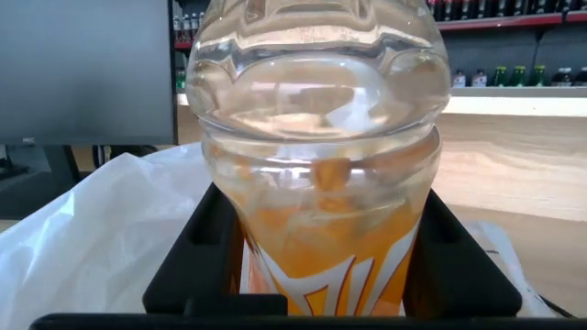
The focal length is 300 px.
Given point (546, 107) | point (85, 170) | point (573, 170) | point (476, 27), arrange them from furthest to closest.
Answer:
point (476, 27) > point (85, 170) > point (573, 170) > point (546, 107)

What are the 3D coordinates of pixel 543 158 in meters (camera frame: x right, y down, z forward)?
(0.345, -0.009, 0.409)

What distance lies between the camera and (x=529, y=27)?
1.429 meters

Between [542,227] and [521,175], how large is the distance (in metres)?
0.077

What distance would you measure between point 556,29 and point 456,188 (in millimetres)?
1527

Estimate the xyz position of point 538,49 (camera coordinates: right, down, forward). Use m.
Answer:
(1.211, -0.565, 1.462)

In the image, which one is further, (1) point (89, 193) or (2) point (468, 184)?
(2) point (468, 184)

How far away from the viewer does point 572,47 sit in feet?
4.633

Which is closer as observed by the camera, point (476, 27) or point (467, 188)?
point (467, 188)

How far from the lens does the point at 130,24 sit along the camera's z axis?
0.469m

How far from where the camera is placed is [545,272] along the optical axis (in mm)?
336

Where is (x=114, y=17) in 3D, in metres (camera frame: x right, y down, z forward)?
(-0.280, -0.231, 0.467)

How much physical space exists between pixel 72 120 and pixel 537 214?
744 millimetres

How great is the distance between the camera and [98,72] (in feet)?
1.582

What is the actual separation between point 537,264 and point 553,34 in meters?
1.614

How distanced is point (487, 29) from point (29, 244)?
1.875 meters

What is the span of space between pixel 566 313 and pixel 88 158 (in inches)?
31.93

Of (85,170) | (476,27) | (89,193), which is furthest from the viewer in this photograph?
(476,27)

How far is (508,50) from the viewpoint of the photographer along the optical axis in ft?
4.921

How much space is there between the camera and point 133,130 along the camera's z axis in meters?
0.487

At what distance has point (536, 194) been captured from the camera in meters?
0.428

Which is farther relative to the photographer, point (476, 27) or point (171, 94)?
point (476, 27)

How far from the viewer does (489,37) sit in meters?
1.495
